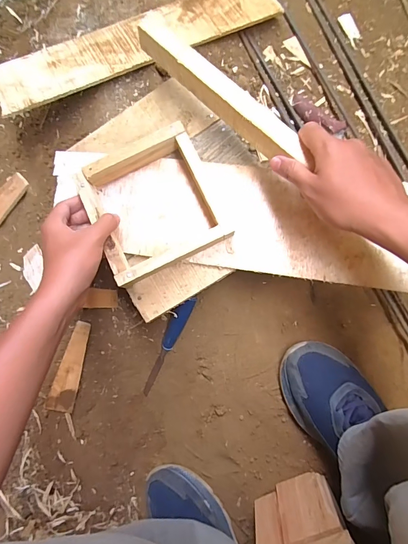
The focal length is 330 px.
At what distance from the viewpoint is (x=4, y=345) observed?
29.7 centimetres

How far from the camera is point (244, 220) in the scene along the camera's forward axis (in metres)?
0.42

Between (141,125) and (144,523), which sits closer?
(144,523)

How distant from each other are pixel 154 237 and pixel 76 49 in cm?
33.7

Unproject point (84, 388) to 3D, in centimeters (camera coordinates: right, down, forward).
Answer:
(-20.9, 20.4, 58.2)

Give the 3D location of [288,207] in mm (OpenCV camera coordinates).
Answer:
(105, -81, 417)

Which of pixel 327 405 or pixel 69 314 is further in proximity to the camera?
pixel 327 405

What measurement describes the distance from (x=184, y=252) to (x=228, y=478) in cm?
36.5

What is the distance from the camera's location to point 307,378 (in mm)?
448

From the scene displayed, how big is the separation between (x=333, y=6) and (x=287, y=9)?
0.09m

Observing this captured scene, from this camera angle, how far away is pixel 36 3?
623 millimetres

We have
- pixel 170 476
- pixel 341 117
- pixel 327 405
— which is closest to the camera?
pixel 327 405

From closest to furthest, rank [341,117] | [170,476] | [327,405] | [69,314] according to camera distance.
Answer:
[69,314], [327,405], [170,476], [341,117]

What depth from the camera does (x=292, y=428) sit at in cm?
49.1

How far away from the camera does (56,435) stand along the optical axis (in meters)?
0.56

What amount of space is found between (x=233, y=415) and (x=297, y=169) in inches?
14.37

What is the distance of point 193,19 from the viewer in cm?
54.6

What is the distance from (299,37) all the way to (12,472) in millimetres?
932

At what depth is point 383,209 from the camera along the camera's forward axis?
289 mm

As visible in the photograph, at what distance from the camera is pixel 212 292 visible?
50.9cm

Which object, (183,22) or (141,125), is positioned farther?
(183,22)

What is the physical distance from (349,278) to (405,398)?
250 mm

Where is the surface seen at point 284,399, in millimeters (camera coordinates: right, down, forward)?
(117, 185, 482)
